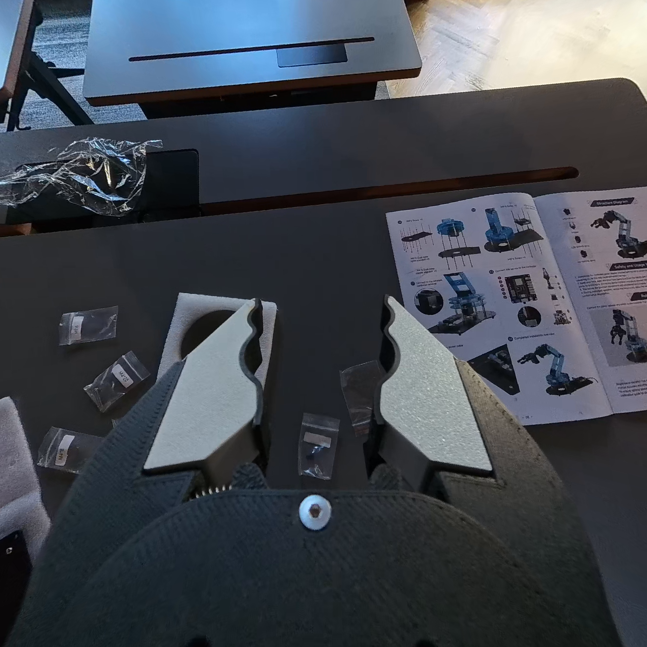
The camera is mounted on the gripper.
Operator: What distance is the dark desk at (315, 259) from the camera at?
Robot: 0.352 m
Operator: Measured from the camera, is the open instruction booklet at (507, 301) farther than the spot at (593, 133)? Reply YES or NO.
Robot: NO
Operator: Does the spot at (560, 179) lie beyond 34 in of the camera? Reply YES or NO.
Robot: NO
